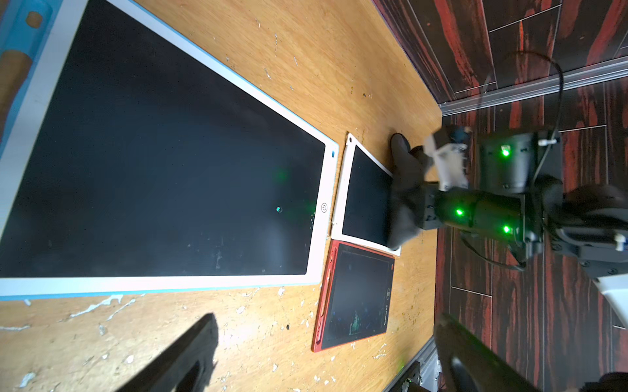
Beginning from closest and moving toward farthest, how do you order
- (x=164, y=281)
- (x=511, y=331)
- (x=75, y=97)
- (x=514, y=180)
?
(x=75, y=97), (x=164, y=281), (x=514, y=180), (x=511, y=331)

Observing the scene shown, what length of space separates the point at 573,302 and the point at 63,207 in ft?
3.079

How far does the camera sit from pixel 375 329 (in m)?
0.425

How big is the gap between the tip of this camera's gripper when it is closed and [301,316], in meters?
0.213

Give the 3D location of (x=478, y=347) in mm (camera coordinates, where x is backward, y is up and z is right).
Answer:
(-65, -42, 47)

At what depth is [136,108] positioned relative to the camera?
0.160 m

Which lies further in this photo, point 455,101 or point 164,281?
point 455,101

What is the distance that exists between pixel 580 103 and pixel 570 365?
0.645m

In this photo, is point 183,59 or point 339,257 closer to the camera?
point 183,59

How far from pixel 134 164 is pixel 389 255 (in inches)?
17.46

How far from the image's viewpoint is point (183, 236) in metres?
0.183

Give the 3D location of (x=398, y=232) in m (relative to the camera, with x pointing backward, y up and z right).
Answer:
(-0.420, -0.062, 0.148)

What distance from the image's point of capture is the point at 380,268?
0.439m

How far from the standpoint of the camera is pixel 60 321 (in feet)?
0.446

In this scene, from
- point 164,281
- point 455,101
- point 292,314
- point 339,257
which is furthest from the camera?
point 455,101

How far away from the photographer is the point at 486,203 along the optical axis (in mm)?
259

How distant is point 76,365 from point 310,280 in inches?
8.24

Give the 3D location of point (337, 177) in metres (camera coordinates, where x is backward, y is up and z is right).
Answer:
(-0.345, 0.029, 0.025)

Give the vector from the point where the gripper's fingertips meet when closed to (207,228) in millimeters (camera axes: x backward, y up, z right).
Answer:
(-101, 25, -102)

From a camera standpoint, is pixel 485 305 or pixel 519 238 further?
pixel 485 305

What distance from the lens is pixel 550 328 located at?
0.579 metres

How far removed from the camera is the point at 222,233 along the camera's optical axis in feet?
0.680

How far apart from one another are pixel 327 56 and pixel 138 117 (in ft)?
0.852

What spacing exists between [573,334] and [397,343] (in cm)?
46.5

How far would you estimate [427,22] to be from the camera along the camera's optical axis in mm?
487

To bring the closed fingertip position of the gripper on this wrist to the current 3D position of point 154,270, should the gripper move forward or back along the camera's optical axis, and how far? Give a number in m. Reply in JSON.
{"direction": "forward", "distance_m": 0.073}

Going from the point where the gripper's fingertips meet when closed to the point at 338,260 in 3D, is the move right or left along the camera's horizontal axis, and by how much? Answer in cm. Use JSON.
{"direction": "right", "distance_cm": 2.6}
